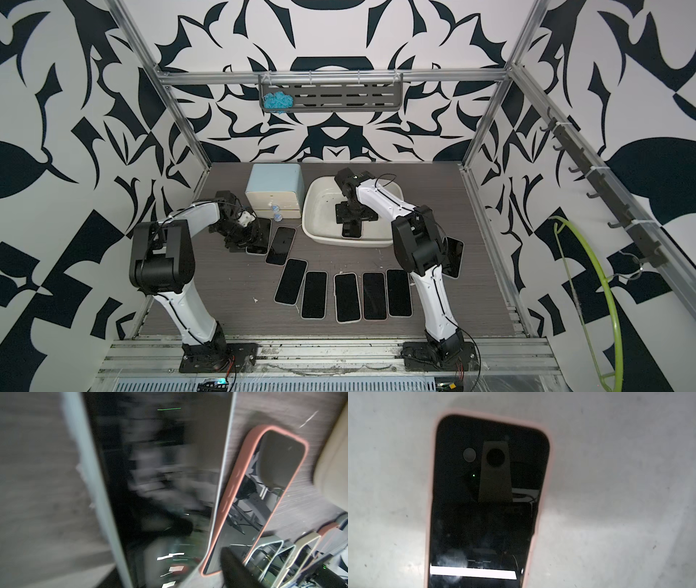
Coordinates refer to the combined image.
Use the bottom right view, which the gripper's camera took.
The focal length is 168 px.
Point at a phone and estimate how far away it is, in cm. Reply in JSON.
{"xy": [485, 521], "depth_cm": 11.7}
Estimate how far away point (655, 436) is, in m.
0.111
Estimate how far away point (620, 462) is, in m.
0.114
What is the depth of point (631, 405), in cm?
10.6
